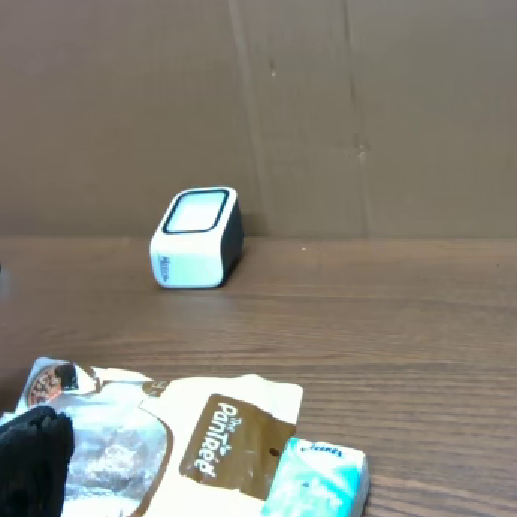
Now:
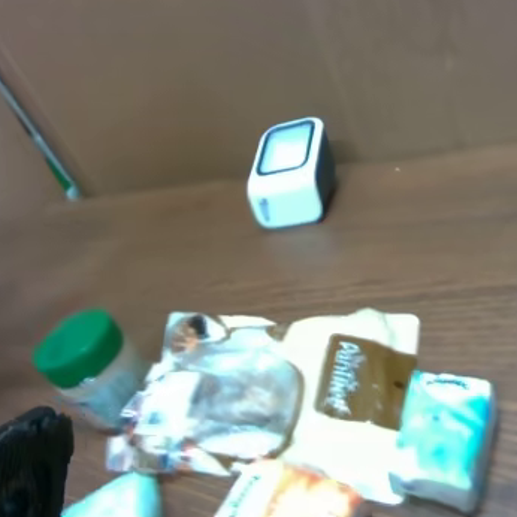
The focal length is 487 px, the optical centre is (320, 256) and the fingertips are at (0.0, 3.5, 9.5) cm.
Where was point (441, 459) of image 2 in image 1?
out of view
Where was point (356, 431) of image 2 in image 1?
[221, 498]
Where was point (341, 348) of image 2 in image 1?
[219, 410]
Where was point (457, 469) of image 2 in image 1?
out of view
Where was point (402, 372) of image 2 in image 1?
[279, 440]
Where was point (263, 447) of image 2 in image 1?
[114, 514]
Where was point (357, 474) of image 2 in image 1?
out of view
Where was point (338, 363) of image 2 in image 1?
[213, 425]
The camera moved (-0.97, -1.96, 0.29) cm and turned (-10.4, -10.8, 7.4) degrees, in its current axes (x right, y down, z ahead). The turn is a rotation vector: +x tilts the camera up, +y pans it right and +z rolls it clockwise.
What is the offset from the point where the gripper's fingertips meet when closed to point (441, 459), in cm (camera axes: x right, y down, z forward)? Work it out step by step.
Match in image 1: out of view, so can't triangulate
Depth by eye ≈ 26.1 cm
Right of the camera ≈ 6.6 cm
Down from the camera ≈ 11.0 cm
From the fingertips = (right, down, depth) − fingertips = (6.6, 11.0, 26.1) − (0.0, 3.5, 9.5) = (6.6, 7.5, 16.6) cm
Between the fingers? no
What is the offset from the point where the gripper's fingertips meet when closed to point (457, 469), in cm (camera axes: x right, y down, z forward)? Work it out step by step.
Match in image 1: out of view, so can't triangulate
Depth by eye ≈ 25.6 cm
Right of the camera = (x − centre x) × depth / focal length = (457 − 320) × 25.6 / 487 = 7.2 cm
Down from the camera = (y − centre y) × depth / focal length = (469 − 256) × 25.6 / 487 = 11.2 cm
From the fingertips = (right, down, depth) − fingertips = (7.2, 11.2, 25.6) − (0.0, 3.5, 9.5) = (7.2, 7.7, 16.1) cm
Between the fingers? no
